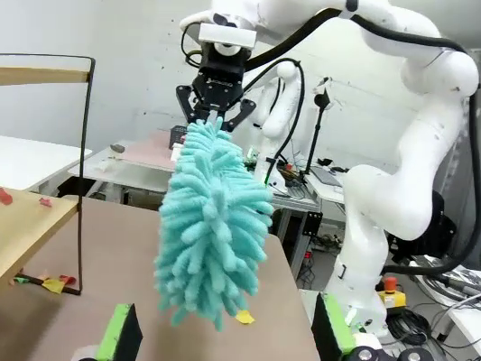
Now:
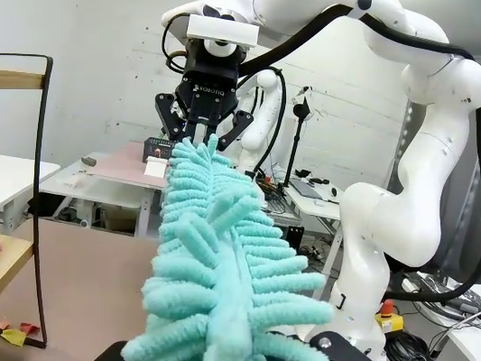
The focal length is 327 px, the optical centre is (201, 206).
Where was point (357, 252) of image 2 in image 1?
[358, 226]
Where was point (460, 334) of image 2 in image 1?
[460, 314]
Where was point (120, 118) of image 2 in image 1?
[147, 107]
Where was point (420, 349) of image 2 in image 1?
[423, 327]
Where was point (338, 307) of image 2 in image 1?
[340, 276]
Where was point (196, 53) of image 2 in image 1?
[208, 53]
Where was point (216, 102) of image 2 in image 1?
[225, 92]
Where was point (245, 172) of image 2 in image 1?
[266, 158]
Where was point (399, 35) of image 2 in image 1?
[388, 32]
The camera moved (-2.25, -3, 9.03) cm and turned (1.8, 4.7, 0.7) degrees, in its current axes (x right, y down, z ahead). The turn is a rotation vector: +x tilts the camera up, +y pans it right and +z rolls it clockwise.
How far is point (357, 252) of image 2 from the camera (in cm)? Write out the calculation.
Same point in image 1: (358, 226)
Lens distortion: too large to triangulate
Estimated depth ≈ 60.3 cm
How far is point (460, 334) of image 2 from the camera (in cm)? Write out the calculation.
Same point in image 1: (460, 314)
Lens distortion: too large to triangulate
Estimated depth ≈ 61.5 cm
